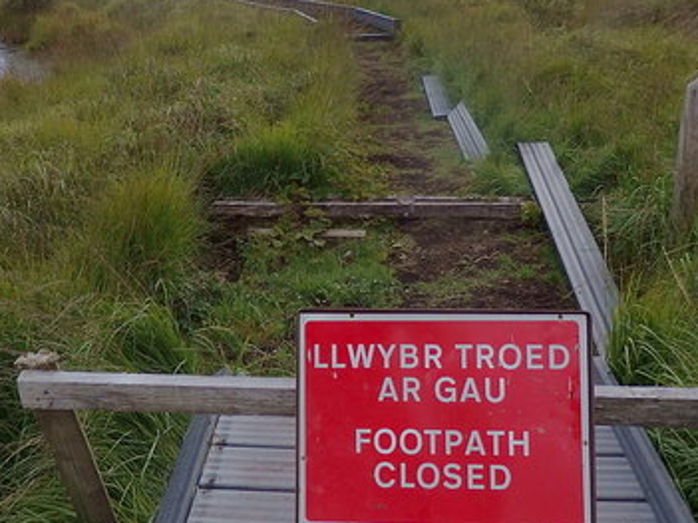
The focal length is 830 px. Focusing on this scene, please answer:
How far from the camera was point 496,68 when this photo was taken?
9.57 m

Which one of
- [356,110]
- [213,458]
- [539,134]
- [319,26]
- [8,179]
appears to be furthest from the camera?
[319,26]

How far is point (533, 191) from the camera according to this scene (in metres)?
6.55

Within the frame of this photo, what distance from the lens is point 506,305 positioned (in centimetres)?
514

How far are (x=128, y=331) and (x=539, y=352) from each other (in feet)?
7.68

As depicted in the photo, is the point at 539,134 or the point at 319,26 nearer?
the point at 539,134

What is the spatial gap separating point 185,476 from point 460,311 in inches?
56.9

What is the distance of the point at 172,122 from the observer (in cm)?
768

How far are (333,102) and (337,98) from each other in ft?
1.06

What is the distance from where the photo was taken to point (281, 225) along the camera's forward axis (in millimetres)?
6302

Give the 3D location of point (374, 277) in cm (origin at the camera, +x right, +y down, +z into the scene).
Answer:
(16, 10, 546)

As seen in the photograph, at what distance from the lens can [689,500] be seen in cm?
315

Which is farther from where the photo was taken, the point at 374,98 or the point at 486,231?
the point at 374,98

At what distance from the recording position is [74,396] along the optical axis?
2489 millimetres

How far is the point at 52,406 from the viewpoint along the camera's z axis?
252 cm

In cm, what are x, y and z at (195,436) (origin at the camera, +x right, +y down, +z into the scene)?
(-64, 72, 344)

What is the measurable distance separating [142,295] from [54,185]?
1749 mm

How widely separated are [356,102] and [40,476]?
7.54 metres

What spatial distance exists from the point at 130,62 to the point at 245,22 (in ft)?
12.9

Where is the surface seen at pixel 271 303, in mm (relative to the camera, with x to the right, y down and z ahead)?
(-484, 256, 5141)

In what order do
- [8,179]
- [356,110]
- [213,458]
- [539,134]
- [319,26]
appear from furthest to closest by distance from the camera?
[319,26] > [356,110] > [539,134] > [8,179] > [213,458]

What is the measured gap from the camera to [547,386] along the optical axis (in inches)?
90.7

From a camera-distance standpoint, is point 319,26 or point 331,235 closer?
point 331,235
